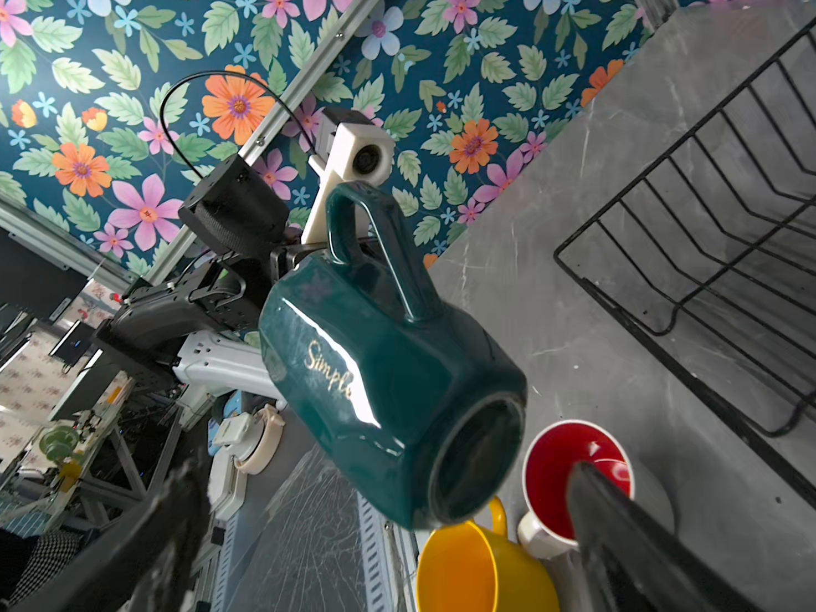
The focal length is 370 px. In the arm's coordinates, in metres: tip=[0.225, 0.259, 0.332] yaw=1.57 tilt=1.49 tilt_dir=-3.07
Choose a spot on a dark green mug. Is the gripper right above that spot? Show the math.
Dark green mug: pixel (380, 372)
Spot straight below the gripper: below the image
Error right in the image ~ -0.001 m
Error up in the image ~ 0.035 m
Image right, in the arm's axes = (cos(yaw), sin(yaw)) = (cos(1.57), sin(1.57)) = (0.001, 1.000)
Image up, in the arm's axes = (-sin(yaw), cos(yaw)) = (-1.000, 0.001)
Move = error right * image right + error up * image up = -0.001 * (0.001, 1.000) + 0.035 * (-1.000, 0.001) = (-0.035, -0.001) m
Goal = tip + move = (0.225, 0.259) + (-0.035, -0.001) = (0.190, 0.258) m
Distance to move = sqrt((-0.035)**2 + (-0.001)**2) = 0.035 m
Lined up (within 0.02 m)? 0.035 >= 0.02, so no
